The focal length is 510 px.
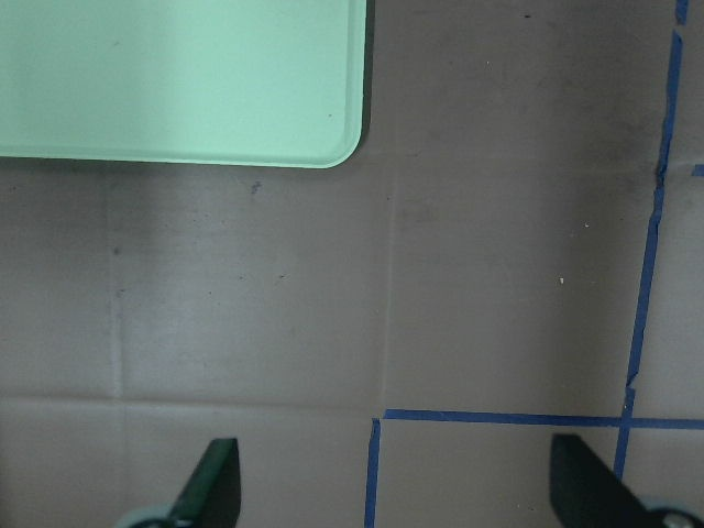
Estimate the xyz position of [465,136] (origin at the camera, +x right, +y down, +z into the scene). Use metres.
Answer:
(0.093, -0.107, 0.440)

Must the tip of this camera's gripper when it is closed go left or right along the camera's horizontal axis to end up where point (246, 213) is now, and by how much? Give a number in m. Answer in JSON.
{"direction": "left", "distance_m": 0.110}

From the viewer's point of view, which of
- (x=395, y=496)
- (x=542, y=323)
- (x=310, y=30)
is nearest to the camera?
(x=310, y=30)

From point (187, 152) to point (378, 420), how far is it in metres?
0.301

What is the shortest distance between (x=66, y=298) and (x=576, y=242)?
467 millimetres

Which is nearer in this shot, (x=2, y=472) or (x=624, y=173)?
(x=624, y=173)

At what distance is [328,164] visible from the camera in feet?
1.445

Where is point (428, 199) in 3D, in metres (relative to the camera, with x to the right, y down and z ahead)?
(0.062, -0.054, 0.449)

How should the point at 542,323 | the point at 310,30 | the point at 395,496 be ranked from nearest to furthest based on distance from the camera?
the point at 310,30 → the point at 542,323 → the point at 395,496

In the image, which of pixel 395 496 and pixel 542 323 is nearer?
pixel 542 323

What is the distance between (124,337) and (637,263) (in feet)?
1.555

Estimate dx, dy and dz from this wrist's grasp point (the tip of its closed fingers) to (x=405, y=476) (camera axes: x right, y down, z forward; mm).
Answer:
(35, 151, 335)

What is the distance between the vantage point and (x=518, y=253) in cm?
45.7

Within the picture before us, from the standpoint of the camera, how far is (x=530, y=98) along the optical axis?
0.434 metres

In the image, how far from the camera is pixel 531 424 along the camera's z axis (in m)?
0.485

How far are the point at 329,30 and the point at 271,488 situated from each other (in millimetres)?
427

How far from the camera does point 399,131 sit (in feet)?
1.440

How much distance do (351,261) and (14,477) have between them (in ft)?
1.304

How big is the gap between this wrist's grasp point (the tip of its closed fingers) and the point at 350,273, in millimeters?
305

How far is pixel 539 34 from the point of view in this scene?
425 millimetres

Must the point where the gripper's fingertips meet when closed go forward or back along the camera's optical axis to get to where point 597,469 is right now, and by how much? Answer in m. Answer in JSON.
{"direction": "back", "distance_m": 0.037}

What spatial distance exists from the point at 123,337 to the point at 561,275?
0.406 metres

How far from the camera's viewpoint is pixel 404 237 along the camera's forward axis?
0.455 meters

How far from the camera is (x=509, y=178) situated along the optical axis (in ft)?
1.462

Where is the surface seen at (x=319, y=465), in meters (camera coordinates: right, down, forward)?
(-0.038, 0.199, 0.493)

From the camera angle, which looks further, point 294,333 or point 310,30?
point 294,333

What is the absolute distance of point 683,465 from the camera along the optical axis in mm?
493
